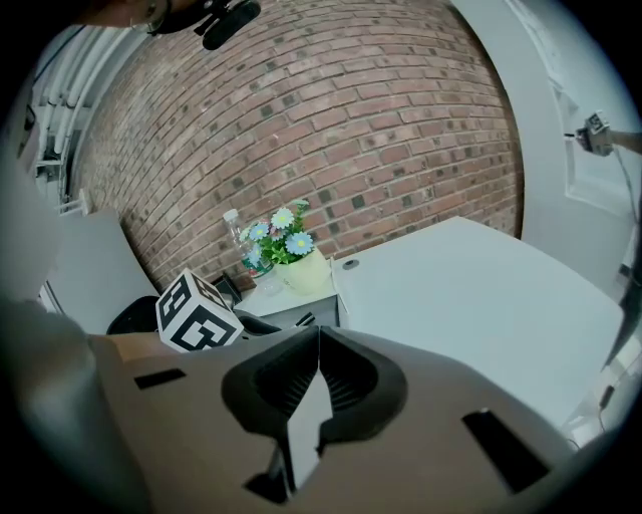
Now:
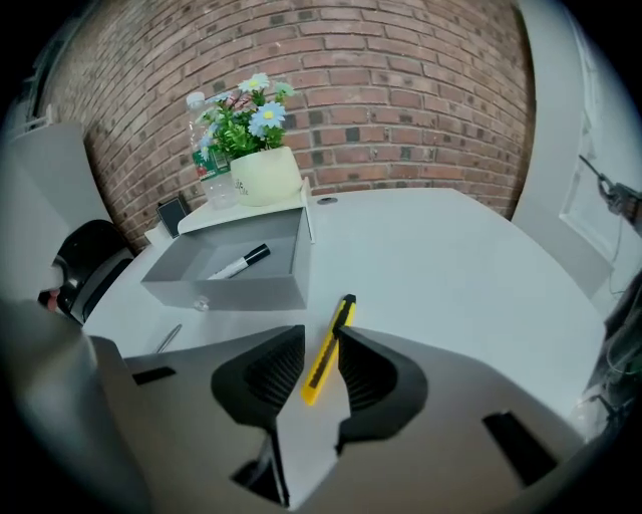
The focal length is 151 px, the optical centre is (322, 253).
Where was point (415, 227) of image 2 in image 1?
[426, 280]
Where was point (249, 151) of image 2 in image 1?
[290, 262]
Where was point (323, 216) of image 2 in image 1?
[350, 281]
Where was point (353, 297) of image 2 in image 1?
hidden
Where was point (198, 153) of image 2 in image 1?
[246, 260]
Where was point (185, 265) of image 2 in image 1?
hidden
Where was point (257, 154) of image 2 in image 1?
[296, 262]
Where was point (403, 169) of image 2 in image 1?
[408, 215]
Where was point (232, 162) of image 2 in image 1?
[276, 265]
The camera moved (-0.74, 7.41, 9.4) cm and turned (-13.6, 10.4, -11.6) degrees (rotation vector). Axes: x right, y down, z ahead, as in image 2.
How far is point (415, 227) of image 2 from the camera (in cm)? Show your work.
Match in image 1: (426, 280)
Lens distortion: too large to triangulate
Depth by eye ≈ 25.6 cm
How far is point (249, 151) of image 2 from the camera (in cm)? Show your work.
Match in image 1: (290, 262)
Lens distortion: too large to triangulate
Depth by eye ≈ 17.5 cm
